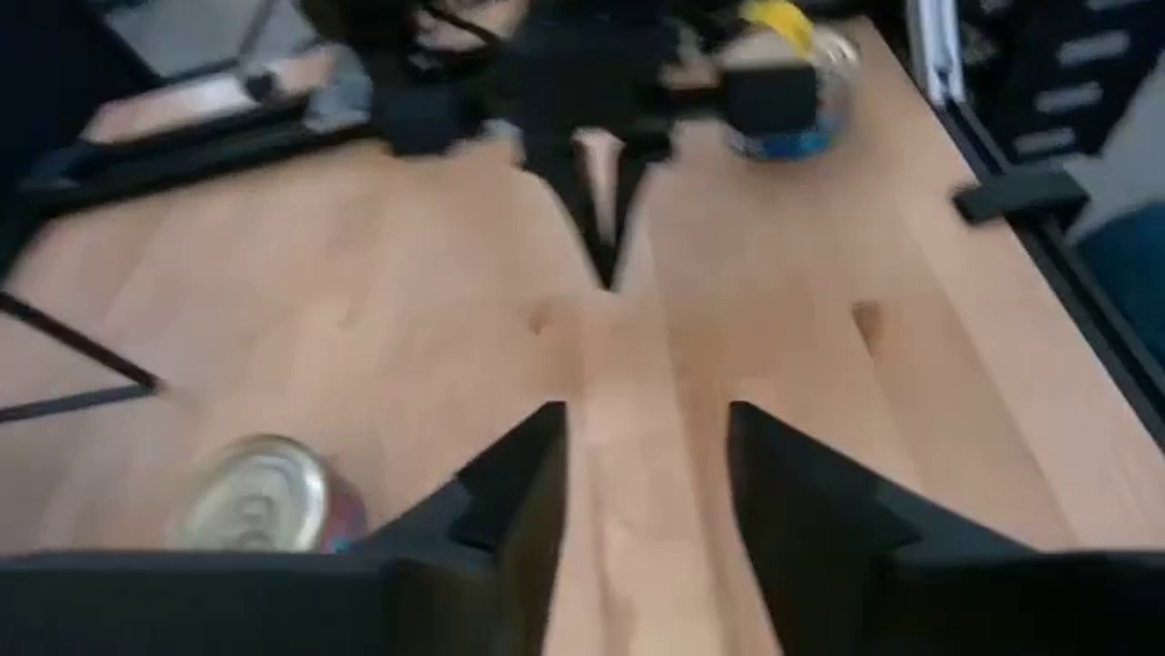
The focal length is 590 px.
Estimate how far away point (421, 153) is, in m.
0.262
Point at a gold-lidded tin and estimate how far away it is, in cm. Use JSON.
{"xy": [273, 502], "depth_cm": 26.4}
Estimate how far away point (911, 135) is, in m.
0.357
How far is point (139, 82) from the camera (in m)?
1.420
